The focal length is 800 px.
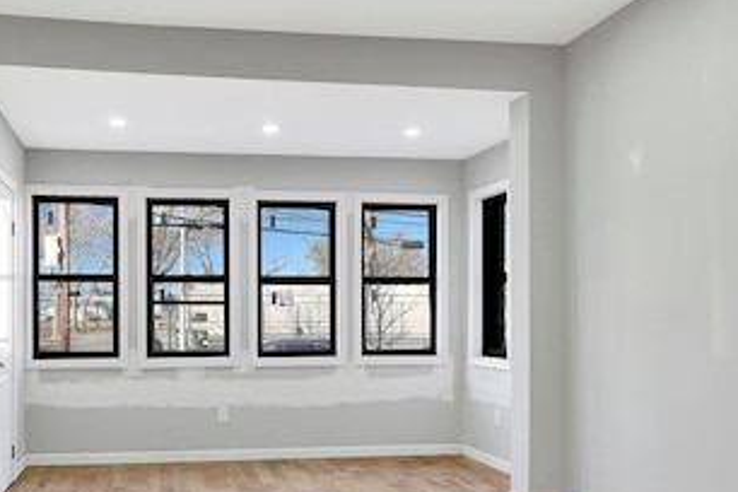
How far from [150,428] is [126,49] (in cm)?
302

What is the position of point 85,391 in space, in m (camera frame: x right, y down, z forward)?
(-2.16, 1.11, 5.82)

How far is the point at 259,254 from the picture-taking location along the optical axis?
636cm

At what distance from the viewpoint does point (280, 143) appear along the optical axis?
5.96 meters

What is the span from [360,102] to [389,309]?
2.27 metres

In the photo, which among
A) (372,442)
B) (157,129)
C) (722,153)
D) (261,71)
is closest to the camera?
(722,153)

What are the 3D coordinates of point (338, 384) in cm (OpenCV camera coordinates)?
(-26, 112, 637)

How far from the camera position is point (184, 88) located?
447 centimetres

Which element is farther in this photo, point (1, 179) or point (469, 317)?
point (469, 317)

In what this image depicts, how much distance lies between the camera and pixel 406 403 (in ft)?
21.4

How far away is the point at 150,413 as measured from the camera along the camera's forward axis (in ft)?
19.5

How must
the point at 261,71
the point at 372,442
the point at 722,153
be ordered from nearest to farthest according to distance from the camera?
the point at 722,153 < the point at 261,71 < the point at 372,442

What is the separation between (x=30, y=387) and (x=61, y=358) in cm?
32

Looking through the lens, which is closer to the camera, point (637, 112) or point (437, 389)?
point (637, 112)

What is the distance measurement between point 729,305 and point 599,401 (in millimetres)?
1112

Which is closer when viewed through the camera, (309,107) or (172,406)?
(309,107)

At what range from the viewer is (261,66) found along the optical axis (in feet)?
14.3

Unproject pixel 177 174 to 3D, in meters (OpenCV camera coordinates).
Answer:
(-1.51, -0.55, 6.19)

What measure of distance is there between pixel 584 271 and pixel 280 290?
8.71ft

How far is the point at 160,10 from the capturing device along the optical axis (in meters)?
4.03

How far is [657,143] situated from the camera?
4034mm

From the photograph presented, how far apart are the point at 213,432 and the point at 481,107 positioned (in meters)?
3.14

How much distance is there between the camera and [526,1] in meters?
4.15
